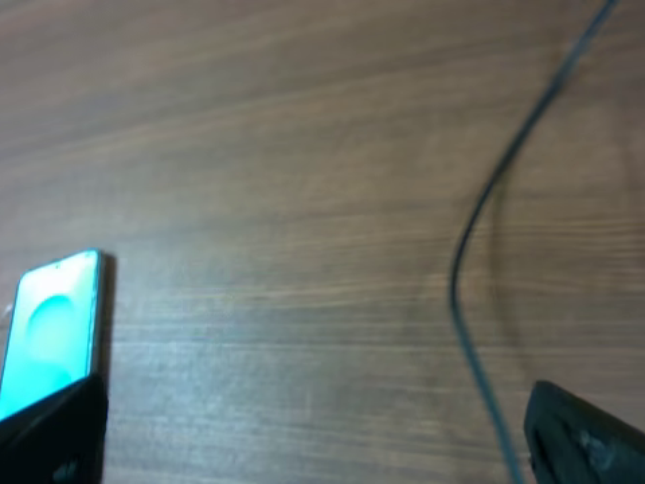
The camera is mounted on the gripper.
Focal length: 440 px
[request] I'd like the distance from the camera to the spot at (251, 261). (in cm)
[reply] The spot at (251, 261) sits about 24.6 centimeters away.
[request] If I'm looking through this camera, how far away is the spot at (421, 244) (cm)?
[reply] 21.9 centimeters from the camera.
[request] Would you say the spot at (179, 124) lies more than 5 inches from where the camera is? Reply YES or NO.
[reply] YES.
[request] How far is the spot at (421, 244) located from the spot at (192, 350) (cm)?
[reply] That's roughly 13.3 centimeters.
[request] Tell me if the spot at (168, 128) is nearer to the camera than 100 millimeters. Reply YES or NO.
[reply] NO.
